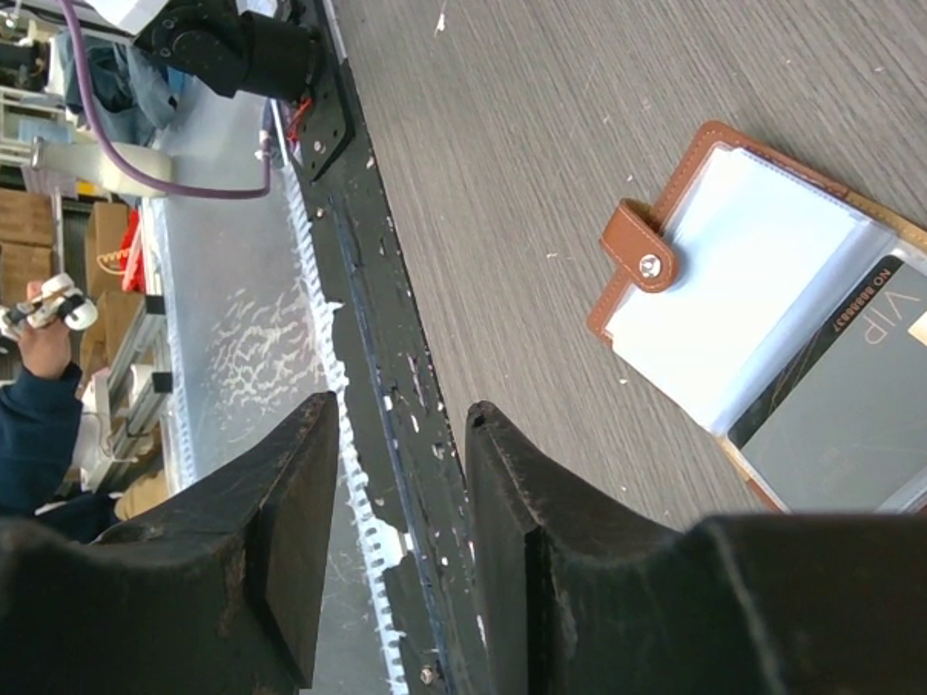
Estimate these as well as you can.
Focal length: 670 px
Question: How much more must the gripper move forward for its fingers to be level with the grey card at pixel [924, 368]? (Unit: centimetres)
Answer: 3.8

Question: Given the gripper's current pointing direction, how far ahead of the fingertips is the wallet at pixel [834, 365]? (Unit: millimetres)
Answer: 53

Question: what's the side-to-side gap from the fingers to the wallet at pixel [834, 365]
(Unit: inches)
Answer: right: 5.8

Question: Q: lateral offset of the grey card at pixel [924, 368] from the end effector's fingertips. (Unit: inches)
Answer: right: 6.3

